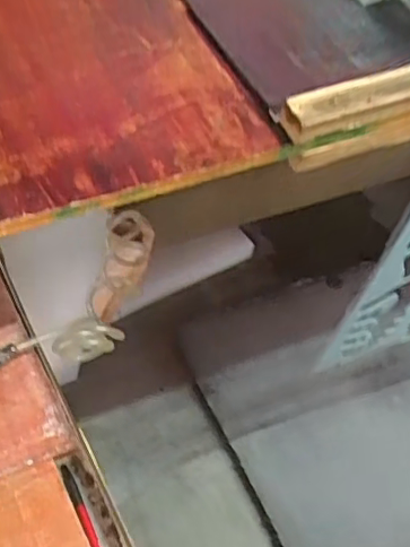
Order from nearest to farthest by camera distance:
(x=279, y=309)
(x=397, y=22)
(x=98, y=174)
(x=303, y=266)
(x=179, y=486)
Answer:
(x=98, y=174) → (x=397, y=22) → (x=179, y=486) → (x=279, y=309) → (x=303, y=266)

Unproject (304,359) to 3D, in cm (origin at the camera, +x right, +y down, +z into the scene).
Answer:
(21.9, 19.7, 145.1)

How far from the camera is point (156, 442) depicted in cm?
132.8

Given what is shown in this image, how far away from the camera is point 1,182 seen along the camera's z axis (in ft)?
1.75

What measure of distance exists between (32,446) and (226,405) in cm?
82.3

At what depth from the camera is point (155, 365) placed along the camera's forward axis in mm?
1417

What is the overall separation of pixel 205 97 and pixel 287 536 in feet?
3.05

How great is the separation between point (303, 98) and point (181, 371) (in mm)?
924

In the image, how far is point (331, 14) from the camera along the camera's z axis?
2.329 ft

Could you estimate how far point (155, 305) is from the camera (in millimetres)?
1575

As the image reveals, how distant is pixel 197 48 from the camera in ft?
2.18

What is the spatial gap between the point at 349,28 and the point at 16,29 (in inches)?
12.64

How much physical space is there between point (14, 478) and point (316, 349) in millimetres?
997

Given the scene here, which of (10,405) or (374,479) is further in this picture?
(374,479)

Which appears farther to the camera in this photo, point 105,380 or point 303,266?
point 303,266

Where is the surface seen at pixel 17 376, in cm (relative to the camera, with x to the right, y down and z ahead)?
(-19.8, 10.8, 65.2)

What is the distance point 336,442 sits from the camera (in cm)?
133.7

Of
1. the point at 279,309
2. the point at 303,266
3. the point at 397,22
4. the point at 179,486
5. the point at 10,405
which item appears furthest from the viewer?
the point at 303,266

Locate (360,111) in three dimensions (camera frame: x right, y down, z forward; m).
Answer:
(0.129, -0.132, 0.607)

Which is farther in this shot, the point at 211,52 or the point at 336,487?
the point at 336,487

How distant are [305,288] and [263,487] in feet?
1.58

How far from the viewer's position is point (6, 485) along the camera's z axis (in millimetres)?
569

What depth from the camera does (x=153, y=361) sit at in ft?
4.65
